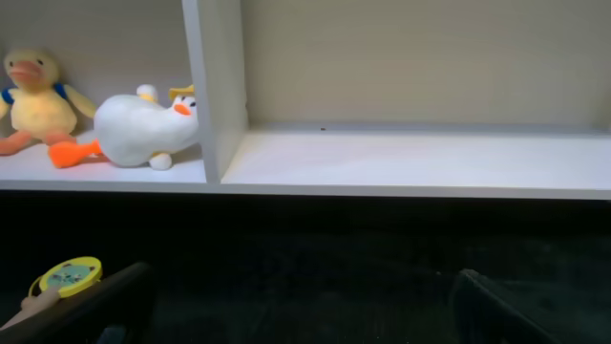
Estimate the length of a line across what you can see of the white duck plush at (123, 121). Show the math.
Actual size ≈ 7.2 cm
Edges: (123, 166), (124, 95)
Size in pixels = √((124 - 123)² + (166 - 95)²) = 71 px
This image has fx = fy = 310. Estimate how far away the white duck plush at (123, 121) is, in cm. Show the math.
Distance from the camera = focal length × actual size / size in pixels = 310 × 7.2 / 71 = 31.4 cm
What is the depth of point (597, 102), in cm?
46.3
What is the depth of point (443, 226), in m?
0.37
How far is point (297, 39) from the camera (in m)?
0.42
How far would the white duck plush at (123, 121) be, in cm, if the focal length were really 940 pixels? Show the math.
Distance from the camera = focal length × actual size / size in pixels = 940 × 7.2 / 71 = 95.3 cm
